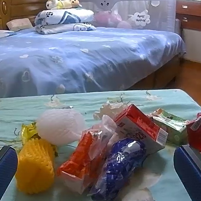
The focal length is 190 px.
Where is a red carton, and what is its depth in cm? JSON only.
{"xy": [139, 128], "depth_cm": 27.9}
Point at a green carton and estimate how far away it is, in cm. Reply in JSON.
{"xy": [170, 128], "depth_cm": 31.9}
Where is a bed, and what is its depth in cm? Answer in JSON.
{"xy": [62, 57], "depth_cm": 67.4}
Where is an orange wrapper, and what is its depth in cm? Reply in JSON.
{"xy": [79, 162], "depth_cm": 25.1}
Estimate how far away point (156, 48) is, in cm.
118.0
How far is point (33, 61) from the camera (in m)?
0.631
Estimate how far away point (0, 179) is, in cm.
8.3
